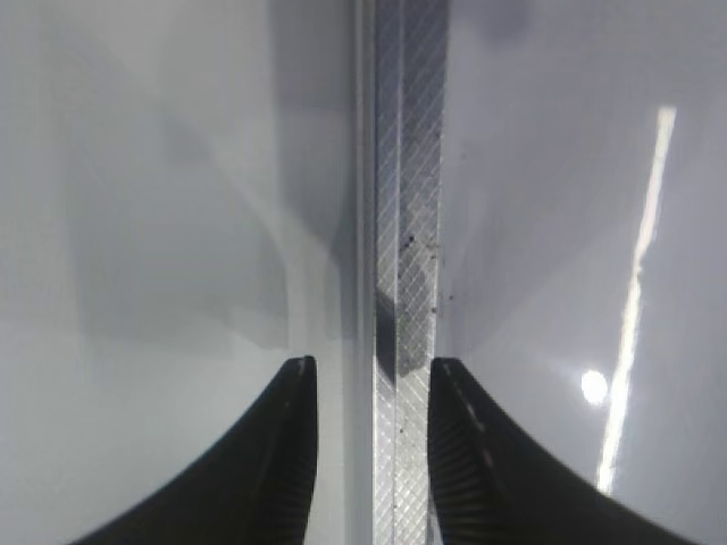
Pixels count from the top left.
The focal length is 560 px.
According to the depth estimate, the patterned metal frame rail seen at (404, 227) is 0.127m from the camera.
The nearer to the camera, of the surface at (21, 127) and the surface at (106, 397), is the surface at (21, 127).
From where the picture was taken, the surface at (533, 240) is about 0.138m away.
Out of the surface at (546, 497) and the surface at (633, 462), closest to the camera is the surface at (546, 497).
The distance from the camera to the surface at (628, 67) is 0.130m.
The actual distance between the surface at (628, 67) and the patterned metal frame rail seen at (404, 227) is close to 0.064m.
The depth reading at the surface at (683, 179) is 0.144m.
